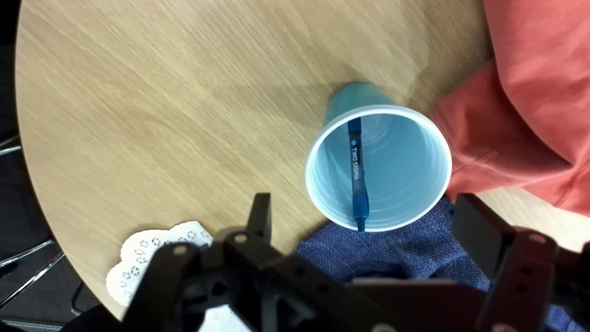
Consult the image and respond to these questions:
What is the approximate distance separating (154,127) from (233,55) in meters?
0.115

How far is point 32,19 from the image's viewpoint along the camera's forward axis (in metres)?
0.304

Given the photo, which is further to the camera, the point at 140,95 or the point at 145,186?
the point at 145,186

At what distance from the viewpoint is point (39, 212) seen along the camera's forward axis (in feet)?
4.382

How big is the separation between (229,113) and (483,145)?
0.761ft

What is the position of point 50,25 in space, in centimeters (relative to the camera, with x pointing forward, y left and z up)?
(30.6, 22.3, 12.8)

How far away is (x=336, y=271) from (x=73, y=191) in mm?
327

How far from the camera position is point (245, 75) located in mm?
316

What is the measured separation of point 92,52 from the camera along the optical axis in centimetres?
31.5

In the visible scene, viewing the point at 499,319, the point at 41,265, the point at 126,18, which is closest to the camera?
the point at 499,319

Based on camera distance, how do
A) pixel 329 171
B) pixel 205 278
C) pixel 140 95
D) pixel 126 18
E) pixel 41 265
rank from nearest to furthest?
1. pixel 205 278
2. pixel 329 171
3. pixel 126 18
4. pixel 140 95
5. pixel 41 265

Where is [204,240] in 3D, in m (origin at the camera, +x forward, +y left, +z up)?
(0.420, 0.116, -0.092)

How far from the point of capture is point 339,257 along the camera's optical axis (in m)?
0.412

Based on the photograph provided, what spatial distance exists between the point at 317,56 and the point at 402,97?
0.088 m

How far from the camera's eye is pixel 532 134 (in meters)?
0.271

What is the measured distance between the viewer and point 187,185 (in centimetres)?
38.2

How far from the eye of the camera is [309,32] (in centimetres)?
29.4

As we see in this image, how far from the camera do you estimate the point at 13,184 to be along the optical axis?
128.2cm

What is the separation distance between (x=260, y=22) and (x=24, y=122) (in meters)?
0.272

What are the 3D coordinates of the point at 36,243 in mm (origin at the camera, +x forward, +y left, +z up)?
(1423, 1098, -320)

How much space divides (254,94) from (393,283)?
260 millimetres

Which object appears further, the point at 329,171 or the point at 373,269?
the point at 373,269
